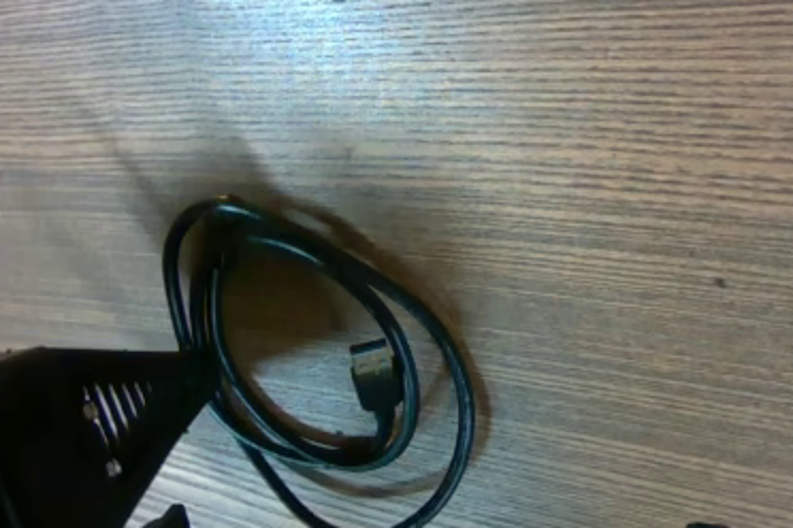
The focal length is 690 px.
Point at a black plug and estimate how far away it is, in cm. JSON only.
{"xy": [376, 367], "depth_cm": 24.6}
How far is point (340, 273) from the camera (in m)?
0.241
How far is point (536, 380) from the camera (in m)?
0.234
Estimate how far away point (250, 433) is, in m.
0.279
